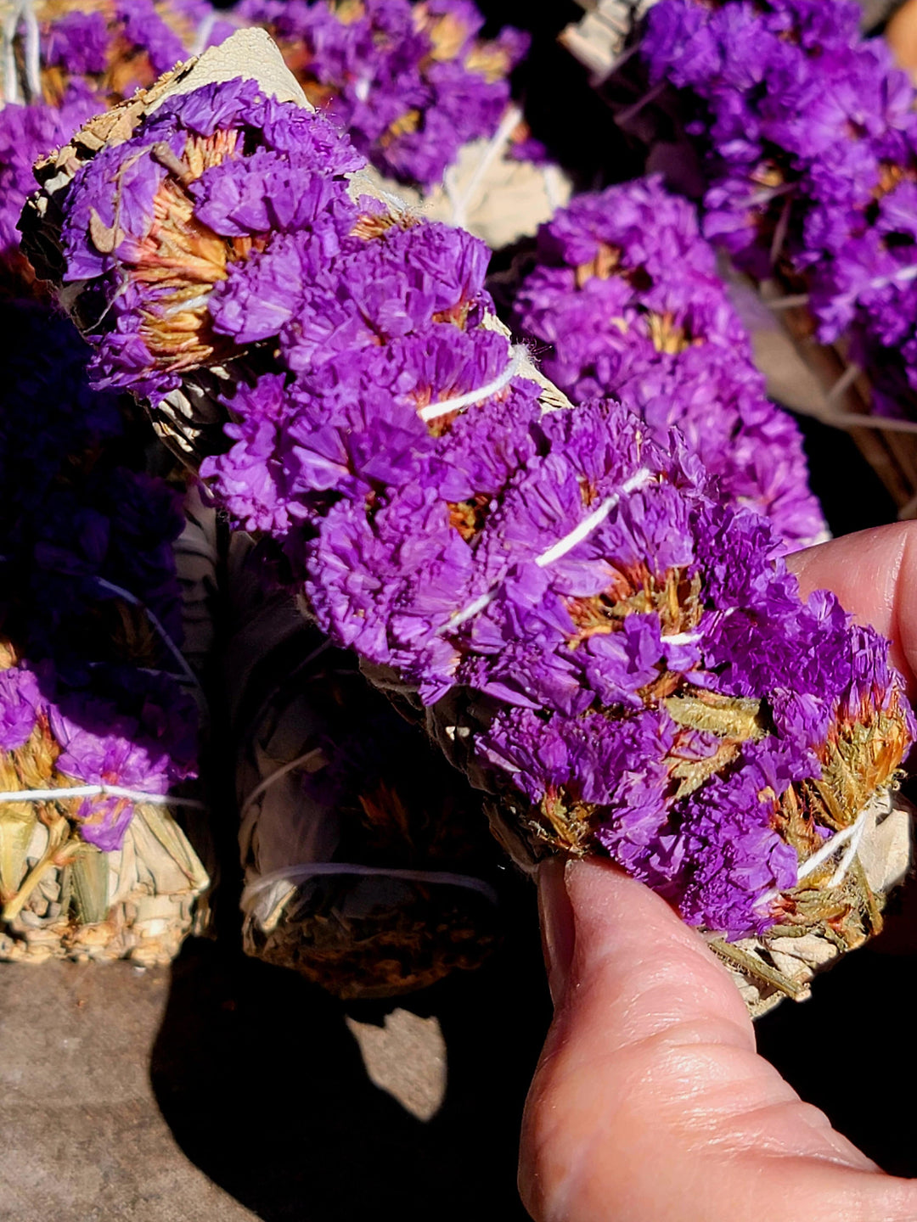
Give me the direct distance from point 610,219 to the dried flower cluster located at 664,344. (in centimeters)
2.0
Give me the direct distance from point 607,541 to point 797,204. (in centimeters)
11.1
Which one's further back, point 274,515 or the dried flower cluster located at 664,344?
dried flower cluster located at 664,344
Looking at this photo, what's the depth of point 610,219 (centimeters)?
23.5
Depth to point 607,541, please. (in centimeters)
15.3
